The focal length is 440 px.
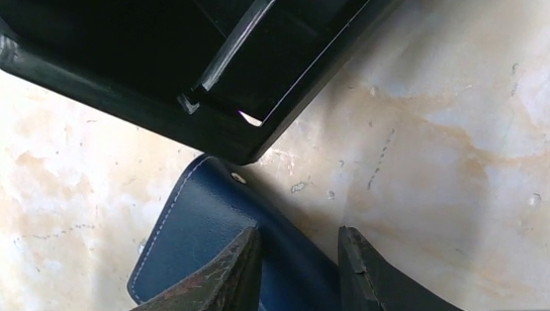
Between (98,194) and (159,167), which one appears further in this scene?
(98,194)

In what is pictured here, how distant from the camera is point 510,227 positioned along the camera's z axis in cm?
12.3

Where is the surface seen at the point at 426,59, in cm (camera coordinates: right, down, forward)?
(4.5, -2.9, 12.7)

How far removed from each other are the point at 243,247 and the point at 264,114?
0.122ft

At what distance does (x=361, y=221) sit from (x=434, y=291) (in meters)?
0.033

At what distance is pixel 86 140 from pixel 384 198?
0.139m

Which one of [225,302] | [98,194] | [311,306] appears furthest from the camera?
[98,194]

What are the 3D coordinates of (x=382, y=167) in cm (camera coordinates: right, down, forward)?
(3.5, 0.4, 13.9)

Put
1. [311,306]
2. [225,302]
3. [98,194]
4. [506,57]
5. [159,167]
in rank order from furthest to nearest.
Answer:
1. [98,194]
2. [159,167]
3. [311,306]
4. [506,57]
5. [225,302]

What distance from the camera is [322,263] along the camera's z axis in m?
0.149

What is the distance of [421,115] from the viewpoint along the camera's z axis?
131 millimetres

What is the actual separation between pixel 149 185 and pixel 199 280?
10.1cm

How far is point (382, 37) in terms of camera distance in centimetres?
13.3

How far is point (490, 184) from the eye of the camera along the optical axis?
0.405 ft

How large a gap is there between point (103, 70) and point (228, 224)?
7.0 cm

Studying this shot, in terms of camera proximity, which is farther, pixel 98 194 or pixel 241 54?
pixel 98 194

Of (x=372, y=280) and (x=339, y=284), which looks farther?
(x=339, y=284)

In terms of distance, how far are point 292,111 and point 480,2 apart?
6.0 cm

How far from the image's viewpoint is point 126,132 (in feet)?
0.631

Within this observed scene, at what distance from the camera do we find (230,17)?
0.156 metres

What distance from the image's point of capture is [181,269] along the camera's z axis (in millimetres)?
169

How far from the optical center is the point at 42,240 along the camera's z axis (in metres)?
0.236

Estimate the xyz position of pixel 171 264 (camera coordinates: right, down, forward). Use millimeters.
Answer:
(-40, 42, 171)
